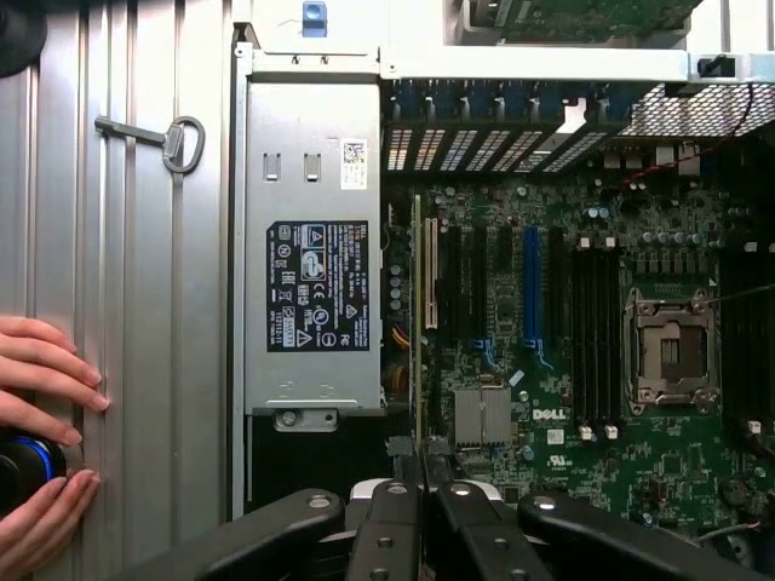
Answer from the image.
* **the power supply at (317, 285) maximum length (centimetres):** 17.1
* **width of the power supply at (317, 285) (centimetres):** 6.6
* **proximity winner the power supply at (317, 285) vs the empty CPU socket at (666, 351):** power supply
* **the blue-ringed button at (18, 466) camera range (centimetres):** 35.7
